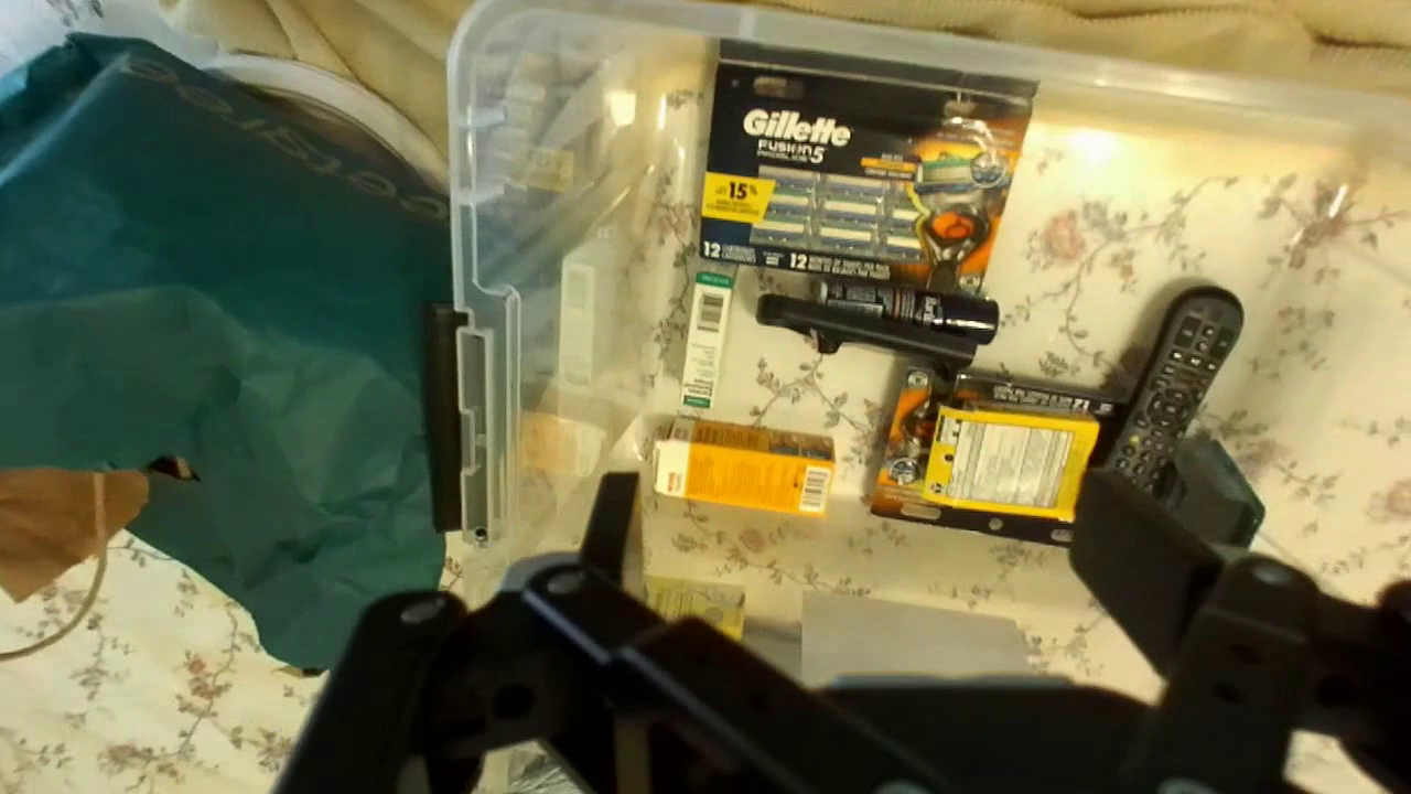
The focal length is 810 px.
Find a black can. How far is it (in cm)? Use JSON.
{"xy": [962, 315], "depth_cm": 57.2}
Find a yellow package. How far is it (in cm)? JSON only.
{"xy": [1006, 467], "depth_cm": 60.6}
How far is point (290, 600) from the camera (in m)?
0.431
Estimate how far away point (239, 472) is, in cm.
40.9
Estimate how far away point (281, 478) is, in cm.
39.8
